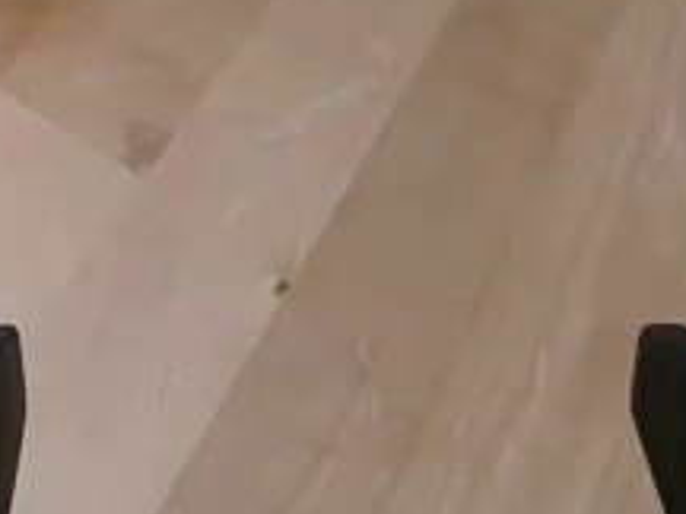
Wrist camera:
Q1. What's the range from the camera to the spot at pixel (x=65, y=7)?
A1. Roughly 27.4cm.

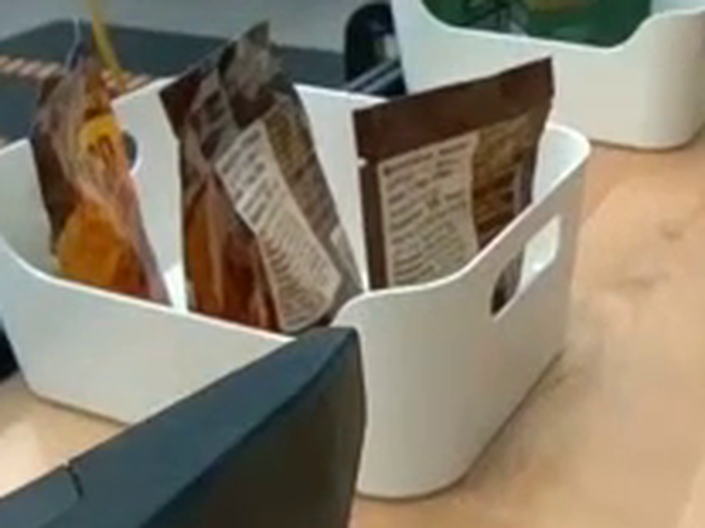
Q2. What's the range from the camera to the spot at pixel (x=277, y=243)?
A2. Roughly 34.9cm.

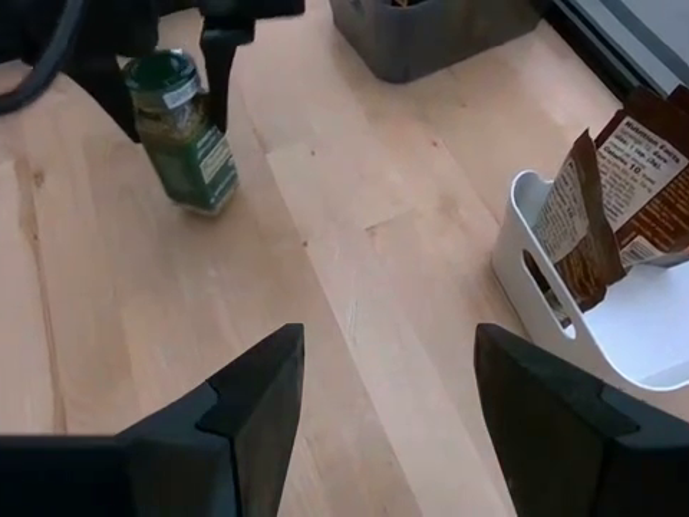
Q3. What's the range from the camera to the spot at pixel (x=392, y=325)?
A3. Roughly 32.1cm.

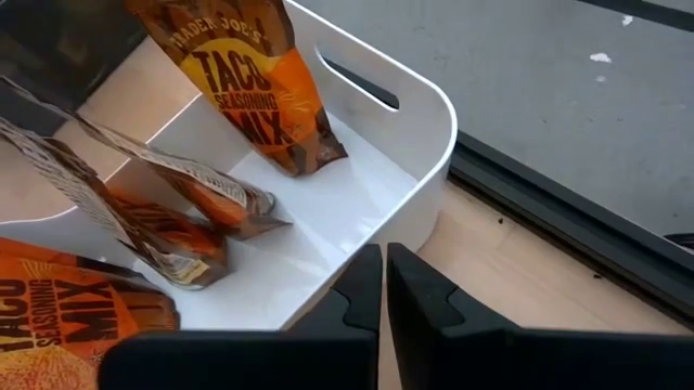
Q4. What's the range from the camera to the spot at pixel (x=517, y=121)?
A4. Roughly 108.1cm.

